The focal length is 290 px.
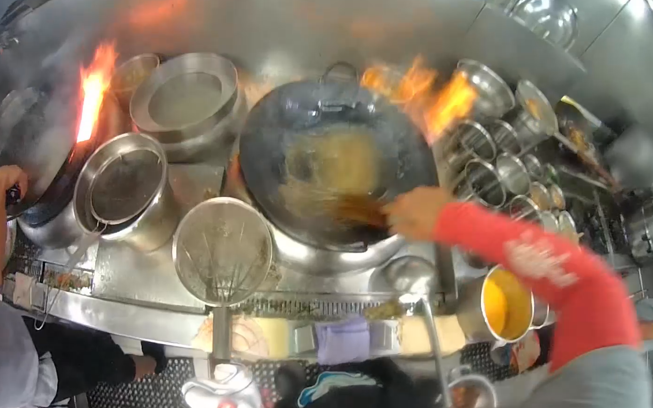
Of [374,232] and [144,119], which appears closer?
[374,232]

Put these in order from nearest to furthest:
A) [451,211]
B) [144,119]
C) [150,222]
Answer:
[451,211] < [150,222] < [144,119]

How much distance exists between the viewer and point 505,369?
1240mm

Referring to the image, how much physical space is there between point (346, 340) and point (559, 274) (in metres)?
0.437

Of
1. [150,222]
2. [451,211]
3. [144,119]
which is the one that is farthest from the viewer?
[144,119]

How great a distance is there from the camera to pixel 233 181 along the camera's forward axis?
673 mm

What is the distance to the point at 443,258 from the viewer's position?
0.737m

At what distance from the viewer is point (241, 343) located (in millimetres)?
519

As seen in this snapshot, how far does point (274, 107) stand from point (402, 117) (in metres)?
0.328

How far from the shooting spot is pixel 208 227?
623 mm

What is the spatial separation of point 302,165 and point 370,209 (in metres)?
0.198

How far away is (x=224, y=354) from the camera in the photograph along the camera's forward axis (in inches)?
19.09

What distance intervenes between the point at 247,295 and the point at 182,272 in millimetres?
167

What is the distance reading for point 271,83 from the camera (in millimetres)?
983

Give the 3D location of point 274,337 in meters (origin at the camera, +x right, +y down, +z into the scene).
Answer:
(-0.117, 0.281, 0.556)

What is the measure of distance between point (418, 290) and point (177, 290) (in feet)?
1.895

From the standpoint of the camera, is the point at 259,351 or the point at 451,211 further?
the point at 259,351

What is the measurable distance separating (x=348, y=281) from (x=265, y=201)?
1.020 feet

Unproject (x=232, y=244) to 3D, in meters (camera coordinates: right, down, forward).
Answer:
(-0.229, 0.094, 0.660)

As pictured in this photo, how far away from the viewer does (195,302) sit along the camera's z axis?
567 millimetres

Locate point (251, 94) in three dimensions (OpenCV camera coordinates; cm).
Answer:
(-26.9, -38.8, 93.2)

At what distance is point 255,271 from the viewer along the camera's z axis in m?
0.630
